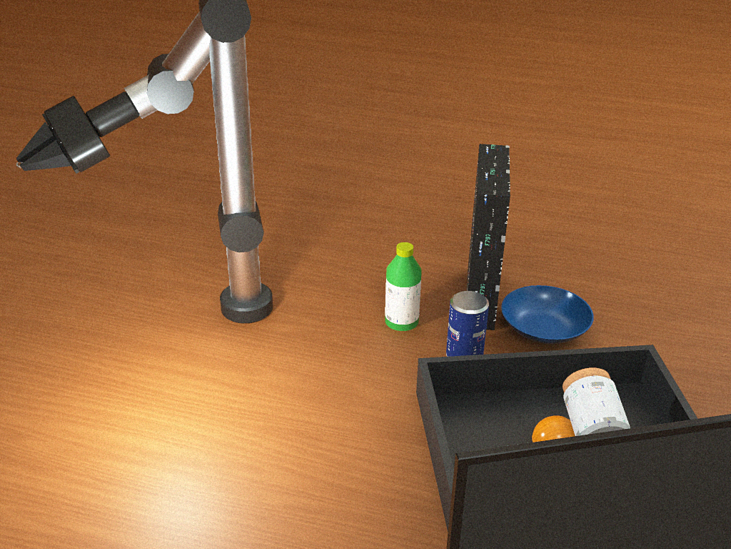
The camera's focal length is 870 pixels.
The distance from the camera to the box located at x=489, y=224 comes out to 1.5 m.
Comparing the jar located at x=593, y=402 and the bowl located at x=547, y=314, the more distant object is the bowl.
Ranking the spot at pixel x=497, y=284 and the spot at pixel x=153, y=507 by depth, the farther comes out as the spot at pixel x=497, y=284.
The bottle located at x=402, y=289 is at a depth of 1.6 m.
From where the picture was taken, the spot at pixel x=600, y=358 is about 1.4 m away.
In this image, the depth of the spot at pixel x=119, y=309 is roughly 1.7 m.
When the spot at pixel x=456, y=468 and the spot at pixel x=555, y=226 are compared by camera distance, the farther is the spot at pixel x=555, y=226.
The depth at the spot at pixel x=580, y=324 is 1.6 m.
